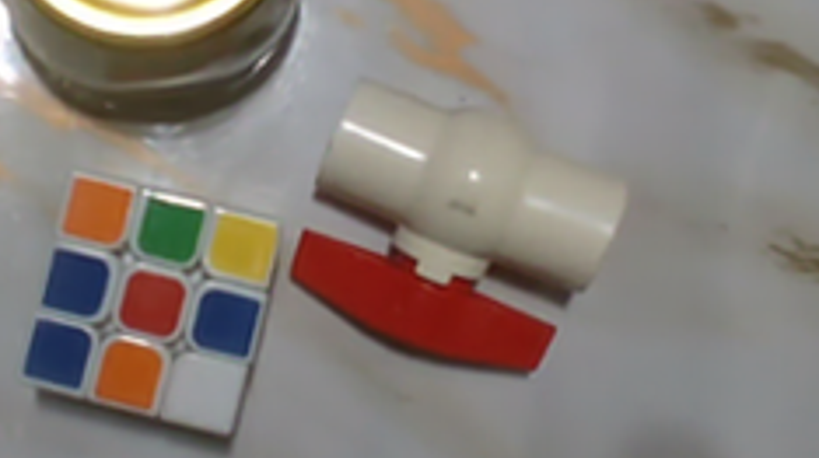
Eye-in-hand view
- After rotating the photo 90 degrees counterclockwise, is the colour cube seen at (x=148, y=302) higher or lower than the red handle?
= lower
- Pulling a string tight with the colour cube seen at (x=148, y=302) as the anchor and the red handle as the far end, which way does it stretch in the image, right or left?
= right
